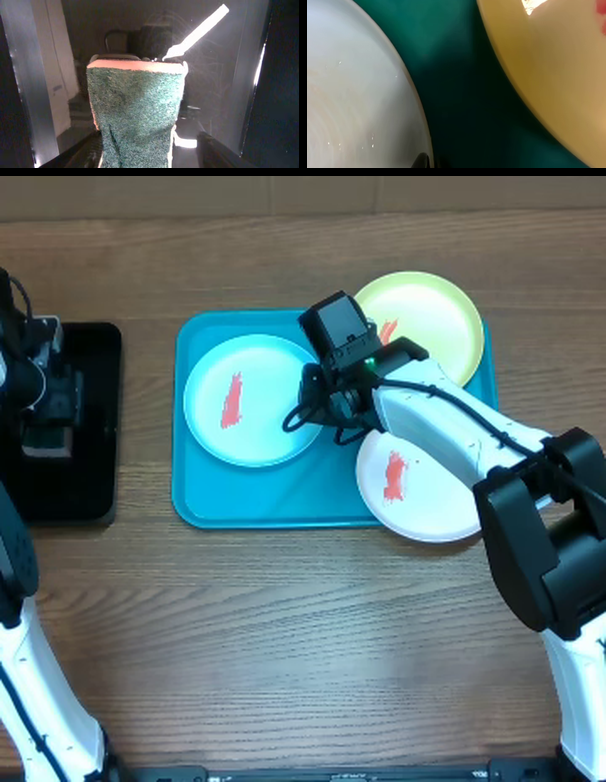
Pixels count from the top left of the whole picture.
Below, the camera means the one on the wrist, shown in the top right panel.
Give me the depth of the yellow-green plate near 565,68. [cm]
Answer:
8.5 cm
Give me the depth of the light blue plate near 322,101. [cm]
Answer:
10.6 cm
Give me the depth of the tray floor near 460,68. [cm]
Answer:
9.9 cm
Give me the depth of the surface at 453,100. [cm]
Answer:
10.0 cm
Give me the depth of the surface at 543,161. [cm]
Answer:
9.7 cm
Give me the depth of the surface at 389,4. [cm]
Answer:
10.3 cm
